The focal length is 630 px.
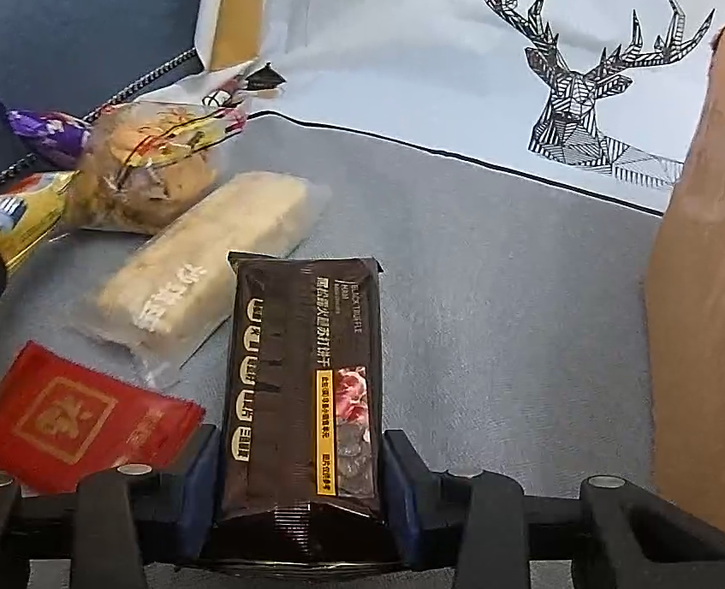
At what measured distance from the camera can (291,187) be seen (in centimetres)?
28.6

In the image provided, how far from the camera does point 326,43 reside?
1.560 ft

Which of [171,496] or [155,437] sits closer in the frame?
[171,496]

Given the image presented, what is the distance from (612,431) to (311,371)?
130 mm

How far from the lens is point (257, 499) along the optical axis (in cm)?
12.2

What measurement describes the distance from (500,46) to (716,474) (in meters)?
0.366

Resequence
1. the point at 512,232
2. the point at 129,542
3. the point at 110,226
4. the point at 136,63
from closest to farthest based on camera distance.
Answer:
the point at 129,542
the point at 110,226
the point at 512,232
the point at 136,63

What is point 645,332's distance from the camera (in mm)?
262

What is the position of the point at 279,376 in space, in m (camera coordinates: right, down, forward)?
(-0.019, 0.019, 0.145)

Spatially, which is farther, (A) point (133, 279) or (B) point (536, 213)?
(B) point (536, 213)

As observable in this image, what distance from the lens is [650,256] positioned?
28.6cm

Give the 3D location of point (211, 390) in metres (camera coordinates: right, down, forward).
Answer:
(-0.053, 0.034, 0.223)

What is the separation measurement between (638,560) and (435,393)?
0.525 feet

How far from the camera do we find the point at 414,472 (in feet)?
0.370

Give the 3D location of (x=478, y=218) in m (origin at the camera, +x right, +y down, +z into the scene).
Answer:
(0.059, -0.038, 0.319)

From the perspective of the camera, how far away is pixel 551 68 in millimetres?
430

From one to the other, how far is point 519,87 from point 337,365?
0.349 meters

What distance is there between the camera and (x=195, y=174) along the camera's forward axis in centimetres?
27.4

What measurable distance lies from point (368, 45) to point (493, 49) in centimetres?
9.5

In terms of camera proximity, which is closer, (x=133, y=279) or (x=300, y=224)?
(x=133, y=279)

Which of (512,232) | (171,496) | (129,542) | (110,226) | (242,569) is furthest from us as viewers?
(512,232)

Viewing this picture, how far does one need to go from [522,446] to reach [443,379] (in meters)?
0.039

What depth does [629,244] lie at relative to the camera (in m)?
0.309
